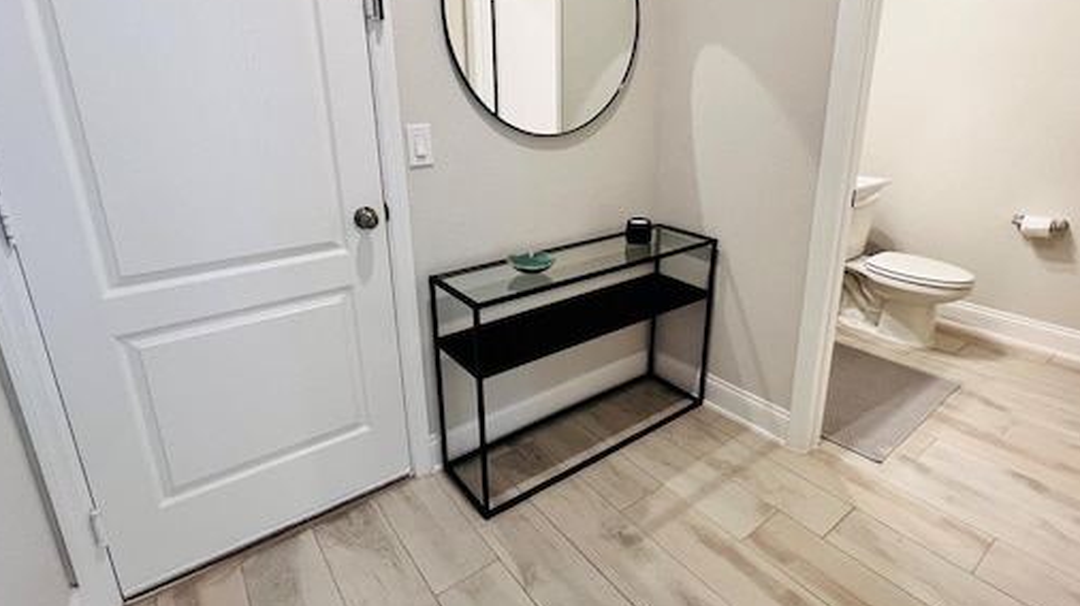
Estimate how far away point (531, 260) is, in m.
1.818
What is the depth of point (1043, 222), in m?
2.532
